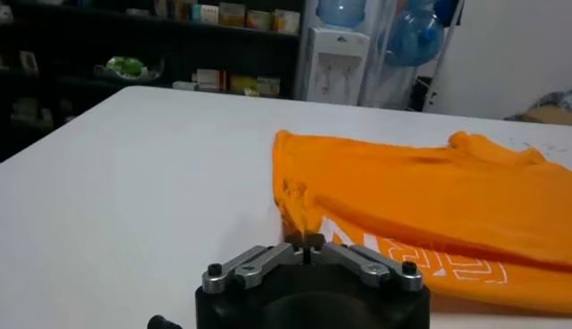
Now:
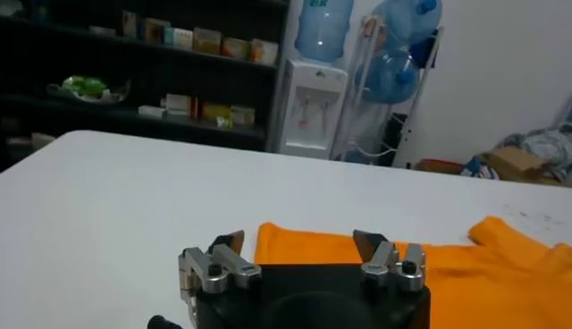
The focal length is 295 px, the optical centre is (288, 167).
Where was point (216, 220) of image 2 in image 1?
[247, 141]
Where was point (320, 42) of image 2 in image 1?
[341, 6]
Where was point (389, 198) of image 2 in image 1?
[395, 131]
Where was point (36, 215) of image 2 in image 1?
[116, 136]
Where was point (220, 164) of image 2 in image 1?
[248, 107]
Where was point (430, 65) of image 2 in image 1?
[455, 23]
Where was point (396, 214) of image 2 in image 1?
[400, 141]
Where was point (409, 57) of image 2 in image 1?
[434, 16]
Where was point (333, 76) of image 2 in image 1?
[355, 40]
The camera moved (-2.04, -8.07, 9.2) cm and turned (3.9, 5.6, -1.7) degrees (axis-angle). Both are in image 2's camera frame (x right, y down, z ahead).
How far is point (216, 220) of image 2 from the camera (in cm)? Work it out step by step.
In image 1: (247, 141)
Lens distortion: small
Corrected for the turn = (247, 141) rotated by (-3.9, -5.6, 1.7) degrees = (218, 159)
Disparity in y = 159 − 220 = -61 px
Pixels from centre = 159 − 167 = -8 px
Depth = (focal length × move down − pixels from centre × move ahead) ÷ disparity = (295 × (-8.07) − (-8) × 9.2) ÷ (-61) = (-2380.65 − (-73.6)) ÷ (-61) = -2307.05 ÷ (-61) = 37.8 cm
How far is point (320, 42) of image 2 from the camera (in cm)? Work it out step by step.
In image 1: (341, 6)
Lens distortion: small
Corrected for the turn = (341, 6) rotated by (-3.9, -5.6, 1.7) degrees = (315, 34)
Disparity in y = 34 − 42 = -8 px, too small to triangulate
Estimated depth ≈ 151.5 cm
